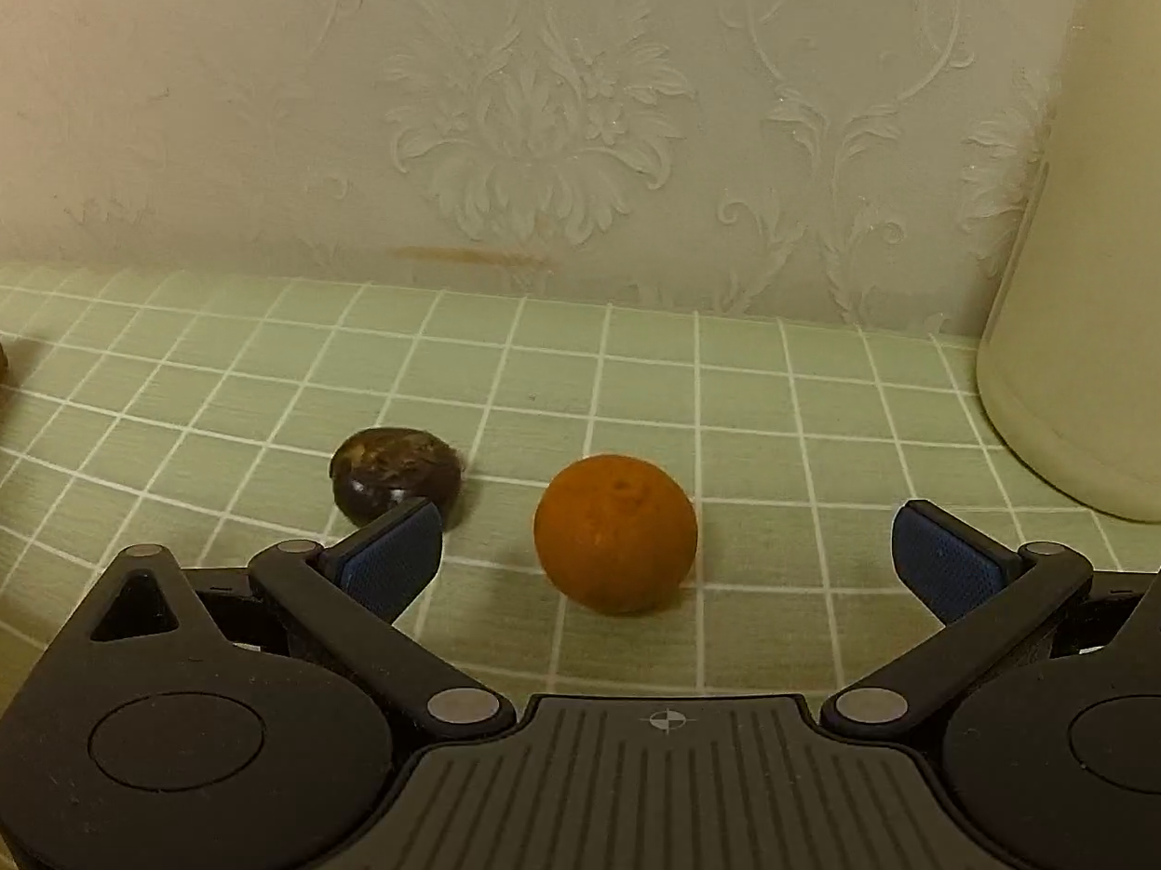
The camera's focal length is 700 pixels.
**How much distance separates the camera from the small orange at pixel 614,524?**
About 0.170 m from the camera.

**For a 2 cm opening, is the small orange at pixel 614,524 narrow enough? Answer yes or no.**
no

